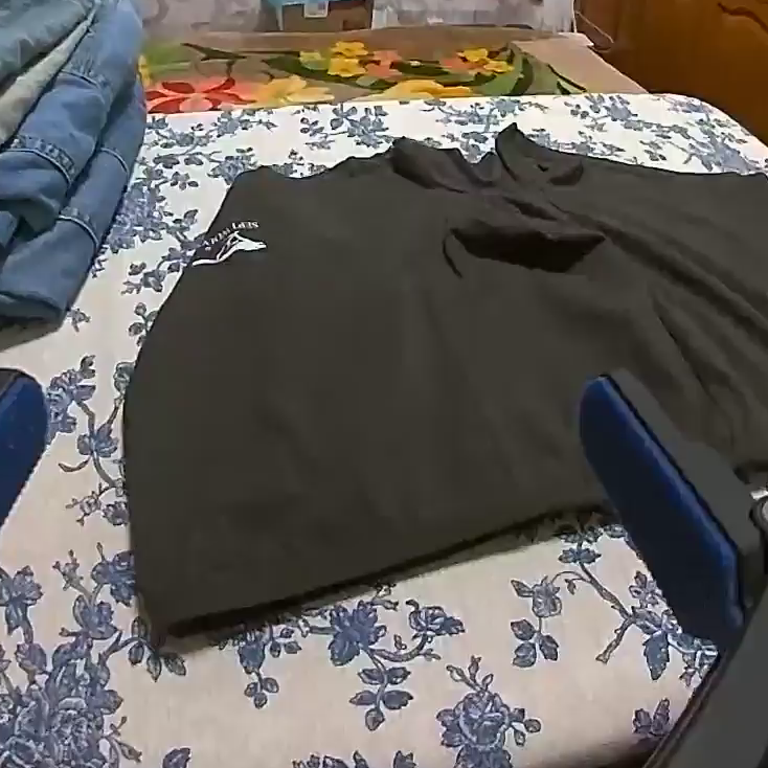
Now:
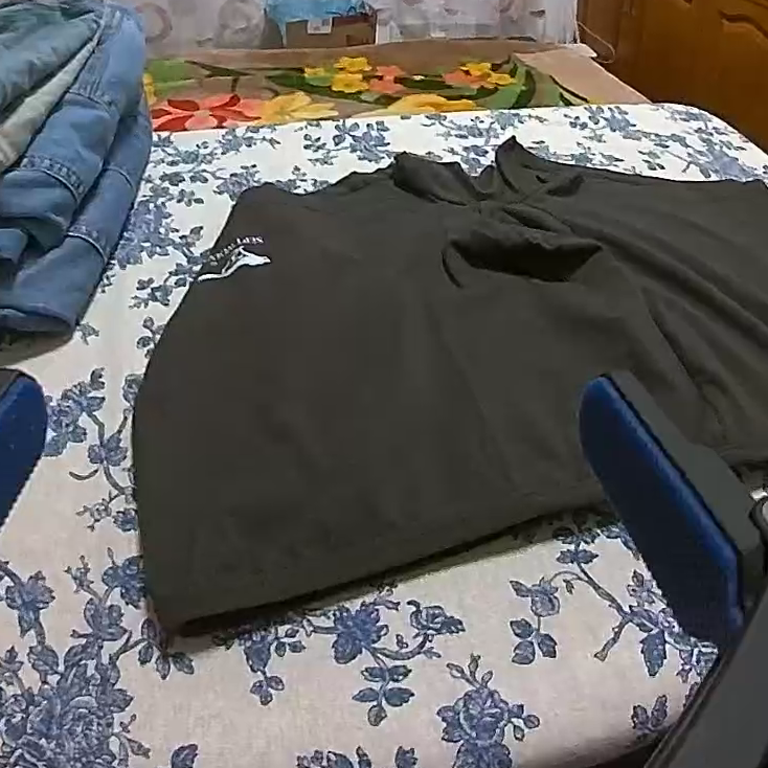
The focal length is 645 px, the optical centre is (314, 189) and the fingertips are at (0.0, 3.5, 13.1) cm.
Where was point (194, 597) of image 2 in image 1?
[186, 596]
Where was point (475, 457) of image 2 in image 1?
[478, 452]
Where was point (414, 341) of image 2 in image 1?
[415, 332]
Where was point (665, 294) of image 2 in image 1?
[670, 288]
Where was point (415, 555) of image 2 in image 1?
[414, 553]
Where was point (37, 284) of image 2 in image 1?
[27, 268]
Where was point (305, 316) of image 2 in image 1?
[301, 305]
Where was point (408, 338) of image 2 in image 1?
[408, 328]
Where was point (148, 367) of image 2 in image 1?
[139, 355]
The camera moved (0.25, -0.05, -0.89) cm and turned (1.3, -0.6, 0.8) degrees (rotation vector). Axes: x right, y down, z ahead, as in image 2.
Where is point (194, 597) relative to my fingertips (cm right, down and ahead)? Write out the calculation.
In image 1: (186, 596)
Lens distortion: too large to triangulate
Depth ≈ 18.3 cm
Right of the camera ≈ -4.1 cm
Down from the camera ≈ 13.8 cm
From the fingertips = (right, down, depth) − fingertips = (-4.1, 13.8, 18.3) − (0.0, 3.5, 13.1) = (-4.1, 10.3, 5.2) cm
Would the fingertips close on that exact spot? no
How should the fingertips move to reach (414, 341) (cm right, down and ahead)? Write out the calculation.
In image 1: (415, 332)
Lens distortion: too large to triangulate
Depth ≈ 29.6 cm
Right of the camera ≈ 4.7 cm
Down from the camera ≈ 7.2 cm
From the fingertips = (right, down, depth) − fingertips = (4.7, 7.2, 29.6) − (0.0, 3.5, 13.1) = (4.7, 3.7, 16.5) cm
Would the fingertips close on that exact spot? no
